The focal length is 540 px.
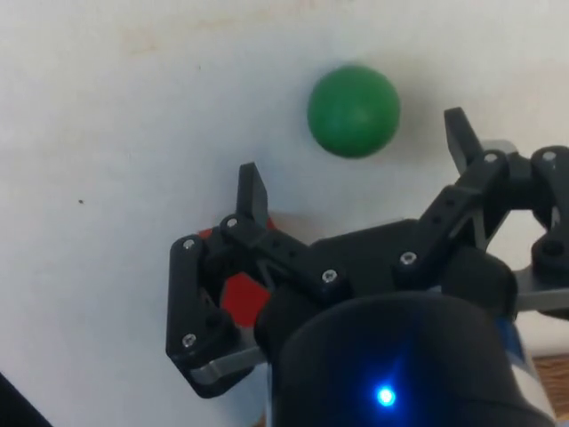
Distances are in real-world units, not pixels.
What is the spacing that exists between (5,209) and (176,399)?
0.219m

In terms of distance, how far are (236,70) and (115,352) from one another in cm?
26.8

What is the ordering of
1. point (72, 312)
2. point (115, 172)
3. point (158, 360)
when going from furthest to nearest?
1. point (158, 360)
2. point (72, 312)
3. point (115, 172)

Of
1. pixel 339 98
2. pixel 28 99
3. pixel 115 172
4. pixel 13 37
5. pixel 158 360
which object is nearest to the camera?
pixel 339 98

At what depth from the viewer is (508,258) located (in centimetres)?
33.7

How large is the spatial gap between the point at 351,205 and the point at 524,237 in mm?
105

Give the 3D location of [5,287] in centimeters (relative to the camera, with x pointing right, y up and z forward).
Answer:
(-20.6, -4.7, 40.1)

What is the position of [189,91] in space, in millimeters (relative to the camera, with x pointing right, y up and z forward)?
(-51, 70, 287)

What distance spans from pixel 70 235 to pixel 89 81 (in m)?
0.116

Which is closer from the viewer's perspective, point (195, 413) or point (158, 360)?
point (158, 360)

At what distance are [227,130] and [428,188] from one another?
0.391ft

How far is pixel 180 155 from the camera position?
1.026ft

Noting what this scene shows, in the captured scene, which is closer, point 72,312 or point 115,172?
point 115,172

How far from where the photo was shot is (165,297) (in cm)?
39.2

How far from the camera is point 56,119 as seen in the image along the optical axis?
306 millimetres

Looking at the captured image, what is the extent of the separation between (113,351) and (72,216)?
0.454 feet

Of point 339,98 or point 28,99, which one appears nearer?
point 339,98

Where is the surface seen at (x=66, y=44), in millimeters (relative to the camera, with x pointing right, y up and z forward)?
(-112, 91, 278)

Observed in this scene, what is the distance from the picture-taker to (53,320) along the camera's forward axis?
42.0cm

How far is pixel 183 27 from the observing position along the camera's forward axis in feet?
0.874

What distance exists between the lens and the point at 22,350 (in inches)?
17.68

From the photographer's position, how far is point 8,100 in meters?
0.302

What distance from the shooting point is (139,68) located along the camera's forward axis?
0.925 feet
